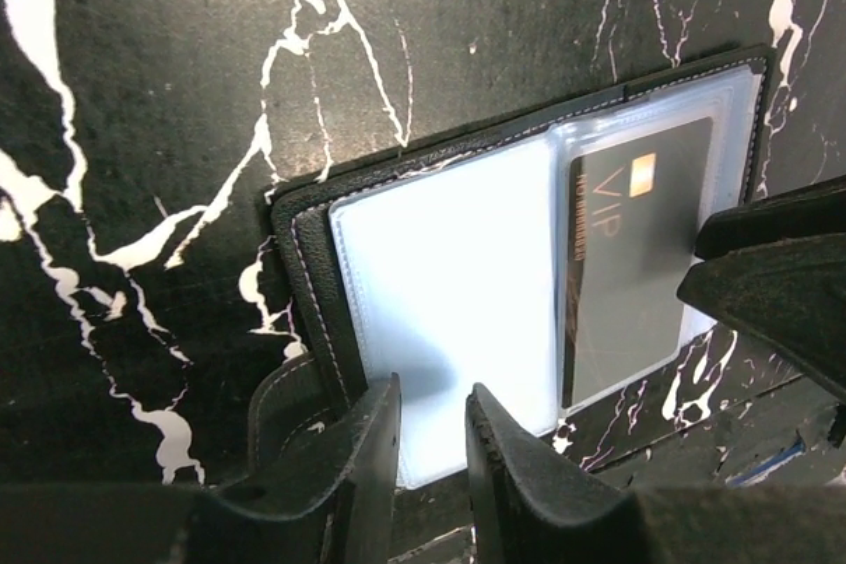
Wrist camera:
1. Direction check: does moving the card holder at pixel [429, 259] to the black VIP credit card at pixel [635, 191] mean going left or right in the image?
right
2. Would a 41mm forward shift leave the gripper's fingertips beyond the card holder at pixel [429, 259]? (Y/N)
Y.
